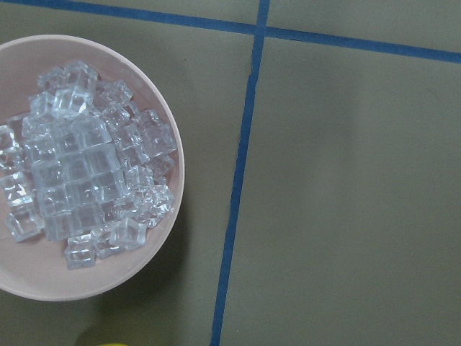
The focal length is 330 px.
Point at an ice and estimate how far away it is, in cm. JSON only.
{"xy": [79, 252], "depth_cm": 30.1}
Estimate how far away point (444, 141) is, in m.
0.339
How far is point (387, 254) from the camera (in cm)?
34.5
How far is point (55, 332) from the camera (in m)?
0.354
